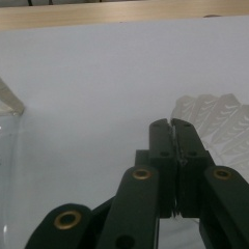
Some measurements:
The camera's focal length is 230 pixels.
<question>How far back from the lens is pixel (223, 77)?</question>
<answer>around 22.7 centimeters</answer>
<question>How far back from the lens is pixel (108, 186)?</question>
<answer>around 15.9 centimeters</answer>
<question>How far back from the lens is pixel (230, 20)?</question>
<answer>around 29.8 centimeters</answer>
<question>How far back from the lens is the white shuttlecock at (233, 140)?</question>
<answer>around 16.8 centimeters</answer>
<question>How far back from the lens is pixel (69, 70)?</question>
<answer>around 23.3 centimeters</answer>
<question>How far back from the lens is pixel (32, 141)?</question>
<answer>around 18.3 centimeters</answer>
